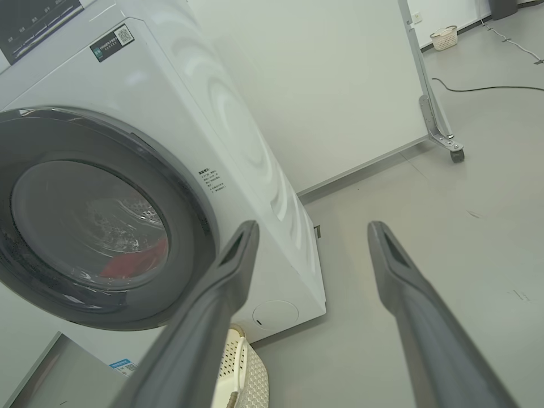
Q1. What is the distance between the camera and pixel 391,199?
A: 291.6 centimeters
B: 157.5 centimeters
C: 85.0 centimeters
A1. C: 85.0 centimeters

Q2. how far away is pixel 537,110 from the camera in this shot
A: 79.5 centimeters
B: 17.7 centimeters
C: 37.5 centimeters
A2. A: 79.5 centimeters

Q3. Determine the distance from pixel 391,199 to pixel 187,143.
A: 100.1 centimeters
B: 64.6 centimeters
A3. B: 64.6 centimeters

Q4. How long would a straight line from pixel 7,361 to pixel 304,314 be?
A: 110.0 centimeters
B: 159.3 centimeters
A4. A: 110.0 centimeters

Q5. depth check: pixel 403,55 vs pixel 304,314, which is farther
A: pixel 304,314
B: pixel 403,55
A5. B: pixel 403,55

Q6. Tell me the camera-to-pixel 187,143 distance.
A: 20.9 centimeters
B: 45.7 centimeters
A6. B: 45.7 centimeters

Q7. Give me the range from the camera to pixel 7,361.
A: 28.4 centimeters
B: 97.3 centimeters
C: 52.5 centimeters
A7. B: 97.3 centimeters

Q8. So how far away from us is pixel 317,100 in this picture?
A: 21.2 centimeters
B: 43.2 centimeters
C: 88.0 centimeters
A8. C: 88.0 centimeters

